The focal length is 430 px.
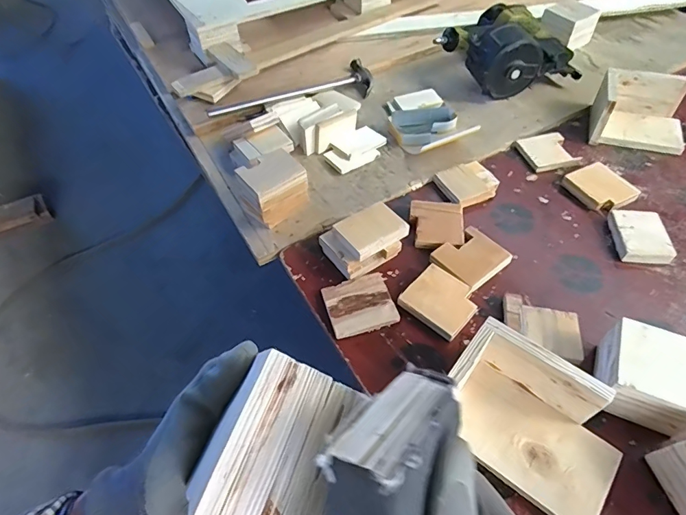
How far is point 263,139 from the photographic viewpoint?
0.78 meters

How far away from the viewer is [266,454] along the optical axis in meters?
0.22

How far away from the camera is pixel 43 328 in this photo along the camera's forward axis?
4.073 ft

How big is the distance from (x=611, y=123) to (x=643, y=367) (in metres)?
0.54

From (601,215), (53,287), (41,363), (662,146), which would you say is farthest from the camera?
(53,287)

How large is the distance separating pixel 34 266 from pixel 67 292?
0.19 meters

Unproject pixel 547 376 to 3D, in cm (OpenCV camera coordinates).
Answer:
(22.2, 12.9, 46.7)

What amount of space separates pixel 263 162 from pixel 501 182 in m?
0.41

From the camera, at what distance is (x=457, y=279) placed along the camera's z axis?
2.009 feet

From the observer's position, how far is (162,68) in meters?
1.01

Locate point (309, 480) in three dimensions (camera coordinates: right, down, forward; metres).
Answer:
(-0.018, 0.117, 0.227)

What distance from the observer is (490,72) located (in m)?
0.85

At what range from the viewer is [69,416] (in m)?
1.15

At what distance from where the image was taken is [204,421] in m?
0.27

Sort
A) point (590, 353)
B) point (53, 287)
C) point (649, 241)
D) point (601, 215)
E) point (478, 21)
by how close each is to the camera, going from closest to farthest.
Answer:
point (590, 353) → point (649, 241) → point (601, 215) → point (478, 21) → point (53, 287)

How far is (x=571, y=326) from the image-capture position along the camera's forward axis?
55.5 centimetres

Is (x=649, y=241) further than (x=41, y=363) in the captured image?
No

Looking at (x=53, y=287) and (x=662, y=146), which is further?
(x=53, y=287)

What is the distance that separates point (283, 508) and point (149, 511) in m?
0.11

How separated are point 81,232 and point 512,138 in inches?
54.27

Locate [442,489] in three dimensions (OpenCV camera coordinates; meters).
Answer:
(0.043, 0.101, 0.188)

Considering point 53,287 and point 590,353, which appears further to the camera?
point 53,287

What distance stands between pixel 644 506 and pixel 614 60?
90.4 cm
